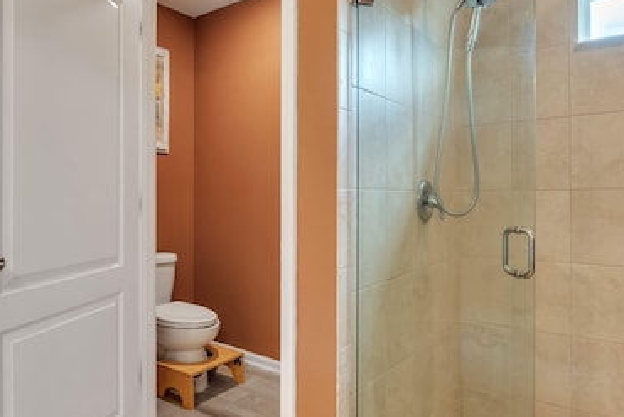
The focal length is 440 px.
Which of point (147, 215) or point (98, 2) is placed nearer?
point (98, 2)

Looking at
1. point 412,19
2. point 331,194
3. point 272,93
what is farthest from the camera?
point 272,93

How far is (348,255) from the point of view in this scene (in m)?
1.34

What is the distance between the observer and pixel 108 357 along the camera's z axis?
1.66 metres

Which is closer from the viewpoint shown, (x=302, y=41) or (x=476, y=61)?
(x=302, y=41)

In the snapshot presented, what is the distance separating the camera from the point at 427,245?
65.2 inches

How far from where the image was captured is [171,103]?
3.03 metres

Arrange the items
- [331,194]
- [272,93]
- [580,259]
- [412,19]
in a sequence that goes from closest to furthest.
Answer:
[331,194]
[412,19]
[580,259]
[272,93]

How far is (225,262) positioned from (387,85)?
1953 mm

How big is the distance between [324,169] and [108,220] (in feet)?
2.95

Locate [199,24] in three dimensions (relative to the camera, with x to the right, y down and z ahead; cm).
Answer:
(-84, -135, 317)

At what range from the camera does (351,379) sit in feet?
4.46

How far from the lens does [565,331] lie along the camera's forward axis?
190 centimetres

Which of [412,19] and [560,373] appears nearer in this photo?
[412,19]

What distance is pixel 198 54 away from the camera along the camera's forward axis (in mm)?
3188

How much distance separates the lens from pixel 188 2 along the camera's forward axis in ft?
9.62

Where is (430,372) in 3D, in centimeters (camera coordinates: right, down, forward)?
(44, 62, 170)

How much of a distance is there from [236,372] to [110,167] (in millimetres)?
1554

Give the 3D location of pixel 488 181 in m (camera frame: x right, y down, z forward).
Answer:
(0.66, -0.10, 1.73)

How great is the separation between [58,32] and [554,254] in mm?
2062

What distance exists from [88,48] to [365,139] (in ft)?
3.43

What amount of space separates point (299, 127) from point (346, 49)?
27 centimetres

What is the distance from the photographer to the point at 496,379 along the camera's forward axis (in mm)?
1793
